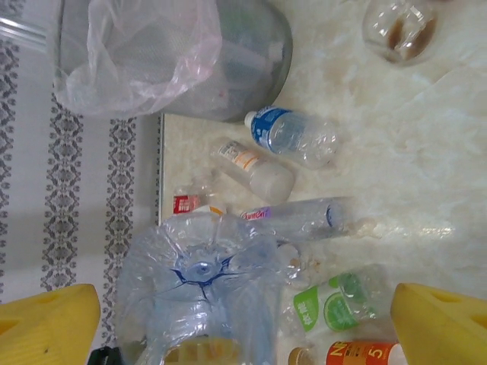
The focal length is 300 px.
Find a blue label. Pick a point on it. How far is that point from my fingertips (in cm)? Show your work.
Where the fingertips would meet: pixel (245, 298), depth: about 9.3 cm
Blue label: pixel (262, 123), depth: about 42.5 cm
Ahead = object depth - fingertip depth = 42.5 - 9.3 = 33.2 cm
Right of the fingertips: about 2.7 cm
Down from the fingertips: about -12.3 cm
Distance = sqrt(ahead^2 + right^2 + down^2) = sqrt(33.2^2 + 2.7^2 + (-12.3)^2) = 35.5 cm
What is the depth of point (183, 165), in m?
0.69
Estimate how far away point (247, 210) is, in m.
0.53
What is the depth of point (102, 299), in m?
0.73
